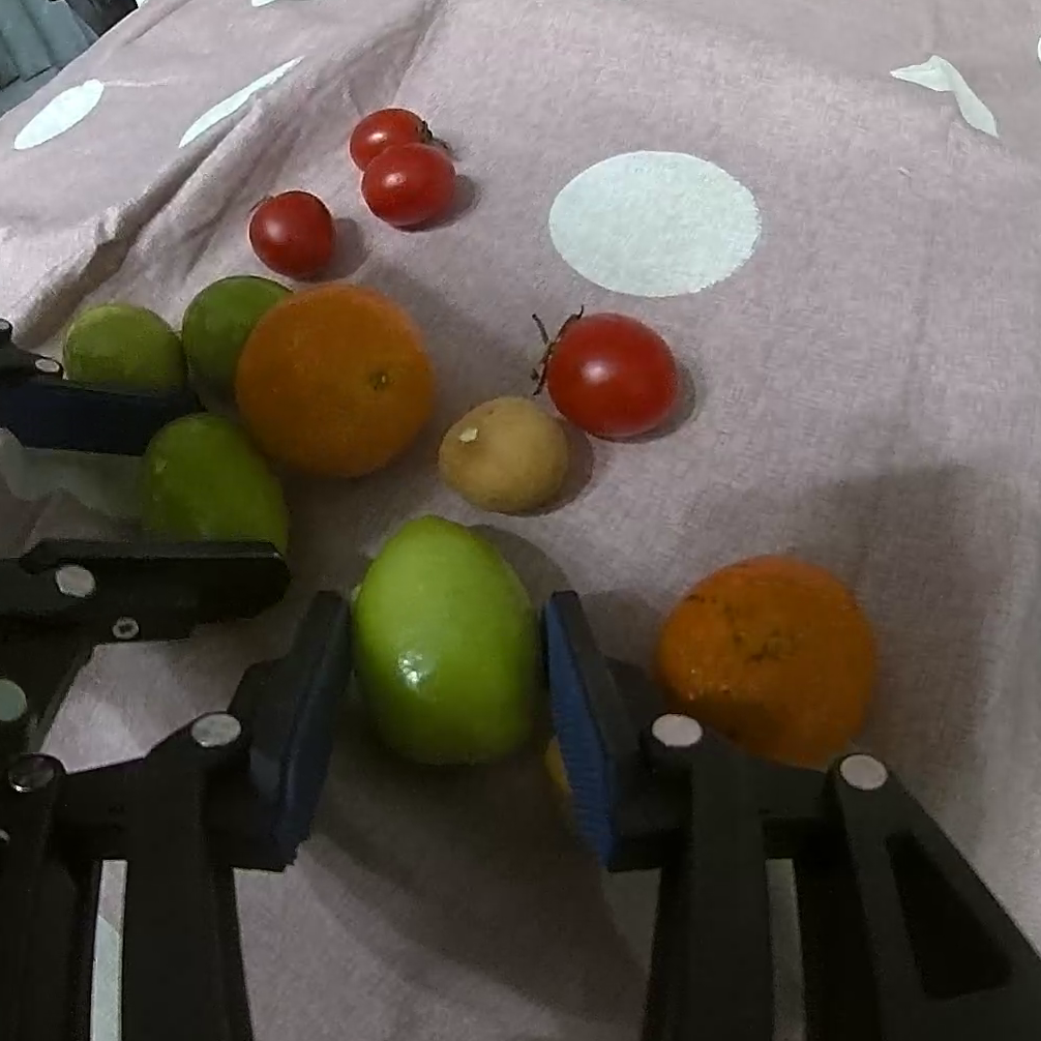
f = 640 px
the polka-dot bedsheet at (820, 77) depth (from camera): 17.8 centimeters.
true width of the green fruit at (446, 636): 3.3 centimeters.
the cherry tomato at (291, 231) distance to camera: 18.6 centimeters.
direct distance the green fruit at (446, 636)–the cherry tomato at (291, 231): 13.8 centimeters.
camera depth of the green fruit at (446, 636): 10.4 centimeters.
